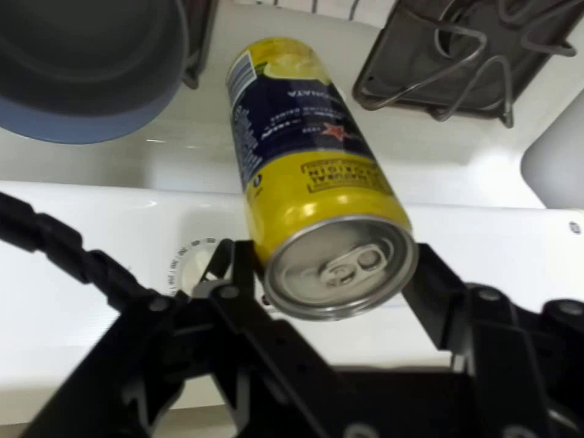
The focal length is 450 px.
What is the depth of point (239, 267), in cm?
14.0
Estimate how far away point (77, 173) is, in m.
0.433
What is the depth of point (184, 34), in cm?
28.6
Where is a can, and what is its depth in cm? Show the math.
Location: (305, 130)
Edges: (244, 193), (376, 160)
Span in the image = sqrt((376 - 244)^2 + (193 - 160)^2) = 136 px
Actual span: about 4.9 cm
Depth = focal length * actual span / span in the image = 450 * 4.9 / 136 = 16.2 cm
